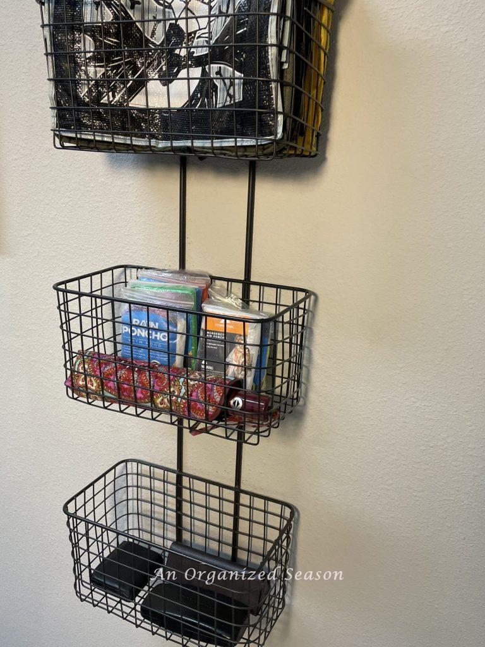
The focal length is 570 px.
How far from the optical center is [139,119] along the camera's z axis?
33.3 inches

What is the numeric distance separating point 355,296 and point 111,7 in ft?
1.82

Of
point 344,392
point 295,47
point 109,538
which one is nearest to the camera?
point 295,47

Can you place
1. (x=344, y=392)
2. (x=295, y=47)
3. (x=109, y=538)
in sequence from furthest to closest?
(x=109, y=538), (x=344, y=392), (x=295, y=47)

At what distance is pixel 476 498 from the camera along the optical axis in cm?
91

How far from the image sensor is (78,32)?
0.83 metres

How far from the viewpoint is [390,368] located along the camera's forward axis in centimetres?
92

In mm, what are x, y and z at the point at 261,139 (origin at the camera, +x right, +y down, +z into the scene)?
(24, -241, 746)

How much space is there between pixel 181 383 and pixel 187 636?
0.48 metres

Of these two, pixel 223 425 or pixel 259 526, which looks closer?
pixel 223 425

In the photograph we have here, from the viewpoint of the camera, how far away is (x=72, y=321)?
1.17 metres

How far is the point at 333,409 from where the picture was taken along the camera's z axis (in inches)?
38.7

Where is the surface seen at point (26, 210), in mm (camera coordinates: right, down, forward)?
(-448, -235, 1183)

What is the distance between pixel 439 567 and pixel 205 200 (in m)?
0.74

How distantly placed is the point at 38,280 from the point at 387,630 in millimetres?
970

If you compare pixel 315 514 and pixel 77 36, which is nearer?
pixel 77 36

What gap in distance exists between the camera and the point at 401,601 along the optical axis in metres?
1.01

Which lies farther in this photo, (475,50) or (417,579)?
(417,579)

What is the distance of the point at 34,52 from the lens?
42.3 inches

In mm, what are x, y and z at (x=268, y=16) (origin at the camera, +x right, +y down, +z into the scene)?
(32, -381, 709)

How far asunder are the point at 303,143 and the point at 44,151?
58cm

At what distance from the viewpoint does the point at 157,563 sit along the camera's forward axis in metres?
0.99

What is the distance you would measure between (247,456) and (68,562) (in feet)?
2.07
